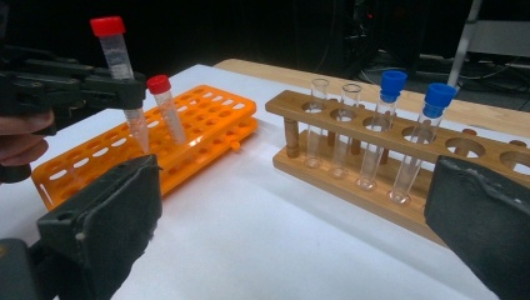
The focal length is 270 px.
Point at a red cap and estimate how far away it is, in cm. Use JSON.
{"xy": [108, 26], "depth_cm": 19.6}
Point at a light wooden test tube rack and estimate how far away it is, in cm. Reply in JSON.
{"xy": [499, 155], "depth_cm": 17.3}
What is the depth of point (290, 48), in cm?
157.9
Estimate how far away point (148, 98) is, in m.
0.527
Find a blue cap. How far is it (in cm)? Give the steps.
Location: (394, 78)
Opposite edges: (390, 101), (395, 71)
Span in the image = sqrt((395 - 390)^2 + (101 - 71)^2) = 30 px
Real span ≈ 2.1 cm
Distance from the camera = focal length * real span / span in the image = 270 * 2.1 / 30 = 18.9 cm
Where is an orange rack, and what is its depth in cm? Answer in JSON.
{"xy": [215, 113], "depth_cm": 34.4}
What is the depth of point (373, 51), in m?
1.977
